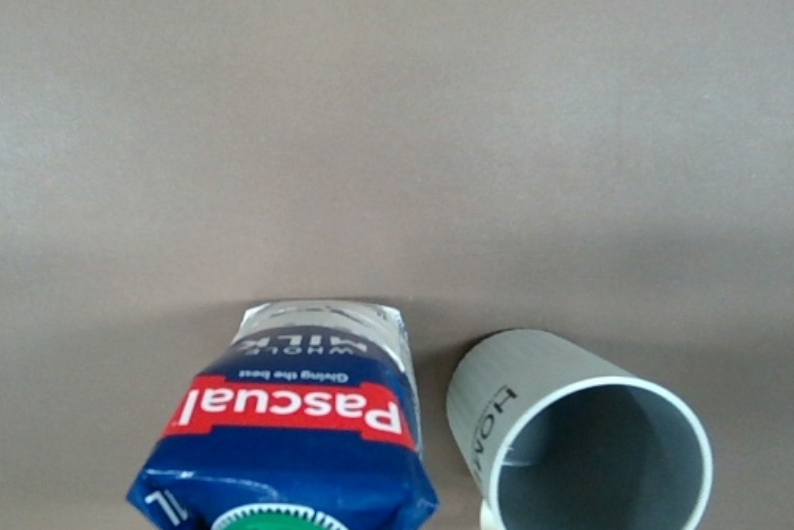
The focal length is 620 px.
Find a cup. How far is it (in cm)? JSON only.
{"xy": [590, 458], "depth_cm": 29.3}
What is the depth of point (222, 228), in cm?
29.8
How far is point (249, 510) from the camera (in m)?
0.122
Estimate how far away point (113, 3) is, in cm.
27.9
